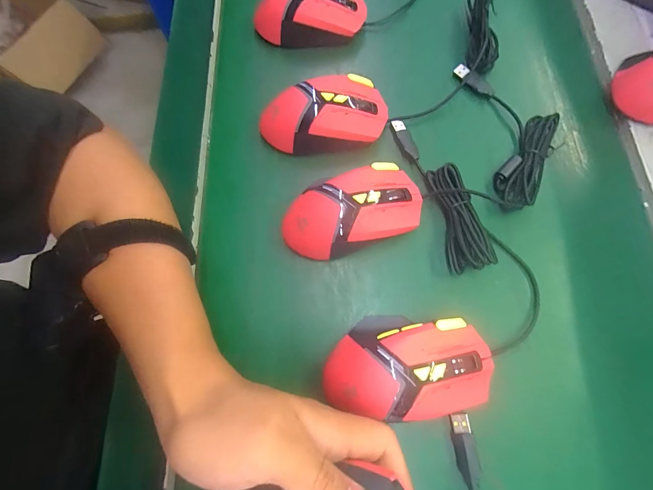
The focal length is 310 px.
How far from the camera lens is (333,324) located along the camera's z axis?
26.3 centimetres

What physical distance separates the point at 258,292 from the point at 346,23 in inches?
11.77

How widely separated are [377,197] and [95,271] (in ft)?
0.67

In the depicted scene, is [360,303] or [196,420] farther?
[360,303]

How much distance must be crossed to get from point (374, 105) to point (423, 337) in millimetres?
216

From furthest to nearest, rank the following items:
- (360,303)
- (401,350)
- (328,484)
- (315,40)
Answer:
(315,40) > (360,303) > (401,350) > (328,484)

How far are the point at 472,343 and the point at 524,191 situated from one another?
0.485 feet

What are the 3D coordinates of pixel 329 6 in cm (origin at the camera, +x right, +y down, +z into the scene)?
(0.3, -25.6, 33.5)

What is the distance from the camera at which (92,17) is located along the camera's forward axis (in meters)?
1.70

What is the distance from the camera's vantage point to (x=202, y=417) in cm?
14.5

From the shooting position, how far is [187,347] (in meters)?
0.18

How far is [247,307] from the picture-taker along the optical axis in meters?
0.28

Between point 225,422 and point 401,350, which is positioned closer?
point 225,422

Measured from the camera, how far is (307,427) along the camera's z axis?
156 mm

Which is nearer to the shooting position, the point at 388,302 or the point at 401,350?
the point at 401,350

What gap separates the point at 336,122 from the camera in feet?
0.93

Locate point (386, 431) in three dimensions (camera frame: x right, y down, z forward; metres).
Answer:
(0.036, 0.111, 0.186)

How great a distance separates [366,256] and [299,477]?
0.17 metres

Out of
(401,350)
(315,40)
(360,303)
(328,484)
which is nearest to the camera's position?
(328,484)

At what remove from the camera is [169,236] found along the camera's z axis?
228mm

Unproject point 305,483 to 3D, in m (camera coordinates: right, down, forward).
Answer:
(-0.009, 0.106, 0.138)

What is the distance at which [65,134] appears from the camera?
0.22m

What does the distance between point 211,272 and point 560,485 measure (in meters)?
0.42
